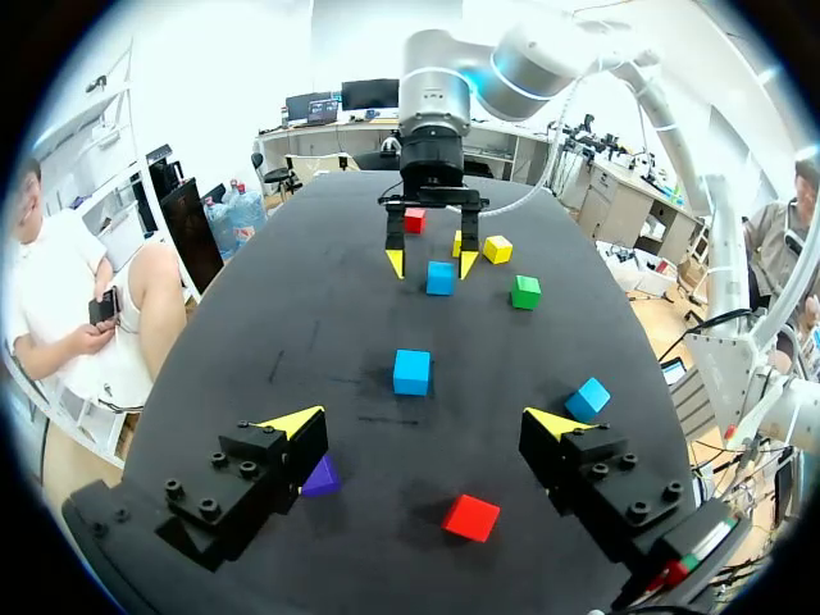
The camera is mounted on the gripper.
1. Which object lies further away from the lens, the green cube at (525, 288) or the blue cube at (411, 370)?
The green cube
2. Confirm or deny: the blue cube at (411, 370) is wider than 4.6cm. Yes or no?
No
3. What's the range from the camera to the red cube at (470, 518)? Round it.
Approximately 15cm
4. How far does the camera sit from the yellow cube at (496, 246)? Round it.
Approximately 38cm
